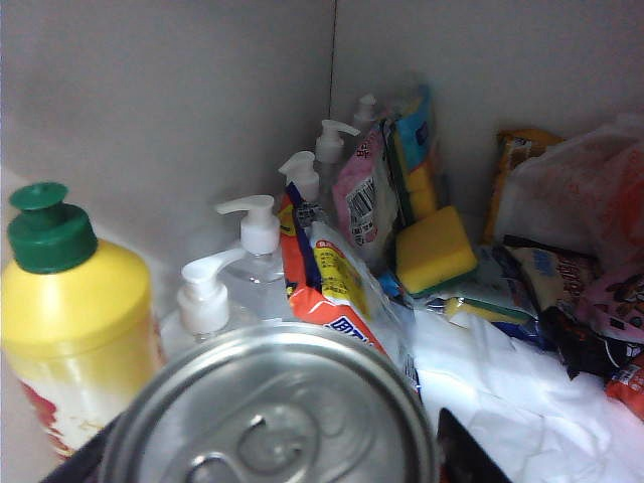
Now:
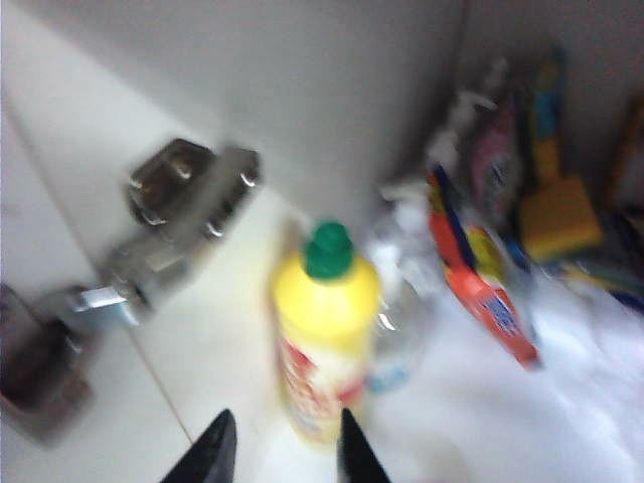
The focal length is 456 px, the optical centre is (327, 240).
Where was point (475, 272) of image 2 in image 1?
[317, 288]
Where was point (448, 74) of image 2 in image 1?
[319, 111]
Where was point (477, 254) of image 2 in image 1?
[322, 269]
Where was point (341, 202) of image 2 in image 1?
[147, 207]
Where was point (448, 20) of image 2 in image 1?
[306, 49]
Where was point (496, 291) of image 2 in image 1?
[343, 310]
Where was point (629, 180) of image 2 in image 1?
[505, 211]
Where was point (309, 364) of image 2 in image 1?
[41, 405]
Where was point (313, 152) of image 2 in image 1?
[62, 115]
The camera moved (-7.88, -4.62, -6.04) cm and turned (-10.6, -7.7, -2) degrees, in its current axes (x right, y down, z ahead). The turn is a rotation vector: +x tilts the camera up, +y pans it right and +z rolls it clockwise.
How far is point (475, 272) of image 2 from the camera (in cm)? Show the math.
Same point in image 1: (317, 288)
Lens distortion: small
Without the rotation = (317, 288) rotated by (10.6, 7.7, 2) degrees = (378, 204)
Parallax in x = 378 - 475 = -97 px
Pixels from centre = 378 - 327 = 51 px
Depth = (focal length * move right - pixels from centre * move ahead) / parallax = (456 * (-7.88) - 51 * (-6.04)) / (-97) = (-3593.28 - (-308.04)) / (-97) = -3285.24 / (-97) = 33.9 cm
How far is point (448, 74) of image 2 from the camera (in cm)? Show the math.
Same point in image 1: (319, 111)
Lens distortion: small
Without the rotation = (319, 111) rotated by (10.6, 7.7, 2) degrees = (389, 13)
Parallax in y = 13 - 74 = -61 px
Pixels from centre = 13 - 240 = -227 px
Depth = (focal length * move down - pixels from centre * move ahead) / parallax = (456 * (-4.62) - (-227) * (-6.04)) / (-61) = (-2106.72 - 1371.08) / (-61) = -3477.8 / (-61) = 57.0 cm
